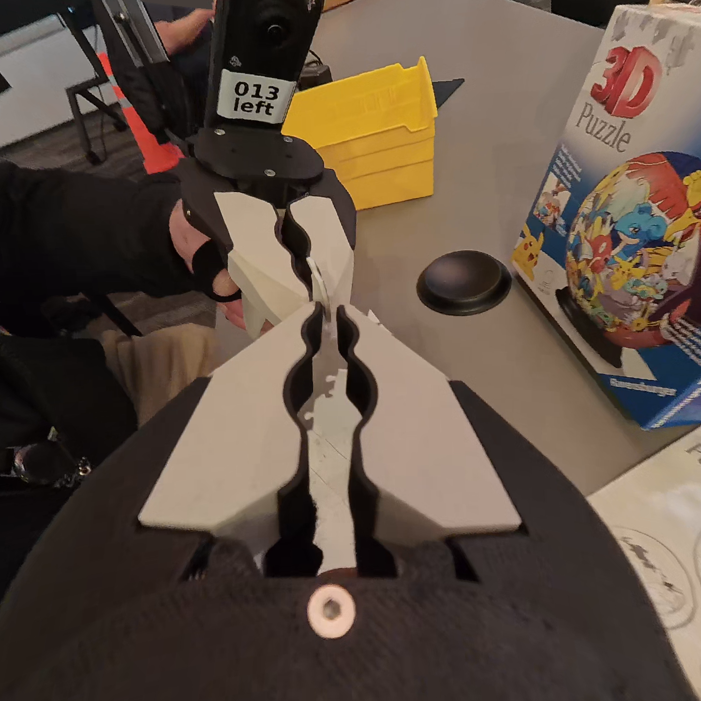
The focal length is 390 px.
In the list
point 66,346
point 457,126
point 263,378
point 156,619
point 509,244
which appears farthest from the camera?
point 457,126

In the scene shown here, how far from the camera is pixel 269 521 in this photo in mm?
69

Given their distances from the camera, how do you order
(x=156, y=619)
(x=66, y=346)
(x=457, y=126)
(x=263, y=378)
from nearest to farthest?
1. (x=156, y=619)
2. (x=263, y=378)
3. (x=66, y=346)
4. (x=457, y=126)

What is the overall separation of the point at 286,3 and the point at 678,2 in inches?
11.94

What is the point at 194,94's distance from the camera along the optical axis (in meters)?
1.71

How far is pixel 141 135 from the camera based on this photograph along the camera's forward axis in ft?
7.98

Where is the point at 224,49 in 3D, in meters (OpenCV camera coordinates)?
(-0.060, -0.142, 0.179)

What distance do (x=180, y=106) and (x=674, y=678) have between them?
206.3cm

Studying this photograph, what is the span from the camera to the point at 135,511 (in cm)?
6.4

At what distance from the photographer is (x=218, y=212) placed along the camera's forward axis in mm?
180

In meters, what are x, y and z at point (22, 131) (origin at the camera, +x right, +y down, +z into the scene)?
(-3.389, -2.258, 3.803)

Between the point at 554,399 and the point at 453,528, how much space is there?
0.28 meters

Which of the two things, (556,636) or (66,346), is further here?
(66,346)

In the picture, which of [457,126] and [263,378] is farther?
[457,126]

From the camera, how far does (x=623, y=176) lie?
0.850 ft

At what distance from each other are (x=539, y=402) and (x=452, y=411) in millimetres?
254

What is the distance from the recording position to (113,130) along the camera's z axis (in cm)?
357.1

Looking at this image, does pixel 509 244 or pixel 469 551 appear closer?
pixel 469 551

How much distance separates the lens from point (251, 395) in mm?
89

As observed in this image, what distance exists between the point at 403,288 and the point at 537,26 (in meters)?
0.80

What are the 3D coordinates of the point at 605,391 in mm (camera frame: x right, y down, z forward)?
(189, 30, 303)

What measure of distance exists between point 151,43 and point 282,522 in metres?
1.91

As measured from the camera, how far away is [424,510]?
0.07 m
